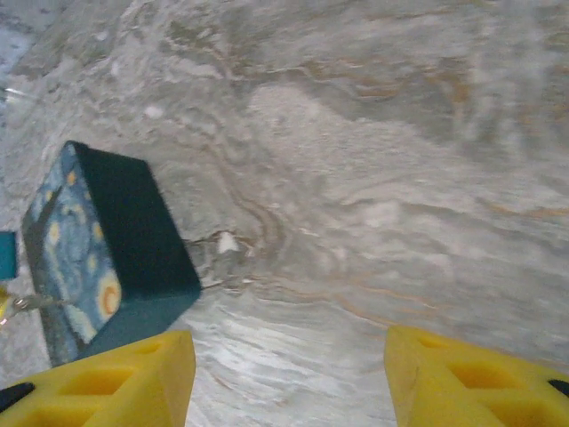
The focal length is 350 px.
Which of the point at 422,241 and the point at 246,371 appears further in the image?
the point at 246,371

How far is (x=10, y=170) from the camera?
600 mm

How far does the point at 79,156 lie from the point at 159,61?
0.460 feet

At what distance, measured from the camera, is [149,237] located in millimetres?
294

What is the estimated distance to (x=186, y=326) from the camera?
12.20 inches

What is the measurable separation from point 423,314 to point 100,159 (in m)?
0.295

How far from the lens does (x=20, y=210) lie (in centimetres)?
55.5

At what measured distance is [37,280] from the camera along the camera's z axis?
1.056ft

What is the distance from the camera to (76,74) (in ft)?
1.580

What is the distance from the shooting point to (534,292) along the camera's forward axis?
0.170 meters

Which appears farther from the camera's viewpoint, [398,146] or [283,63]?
[283,63]

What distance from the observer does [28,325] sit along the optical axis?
0.501m

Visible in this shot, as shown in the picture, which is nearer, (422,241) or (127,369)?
(127,369)

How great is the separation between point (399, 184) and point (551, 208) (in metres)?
0.077

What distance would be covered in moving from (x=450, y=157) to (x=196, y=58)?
25.5 centimetres

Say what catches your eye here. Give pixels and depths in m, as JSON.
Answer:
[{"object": "box", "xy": [116, 241], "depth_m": 0.266}]

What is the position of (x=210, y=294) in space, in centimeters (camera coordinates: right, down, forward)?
(-6.4, 6.8, 29.7)

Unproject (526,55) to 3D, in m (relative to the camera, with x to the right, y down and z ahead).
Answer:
(0.126, -0.083, 0.180)
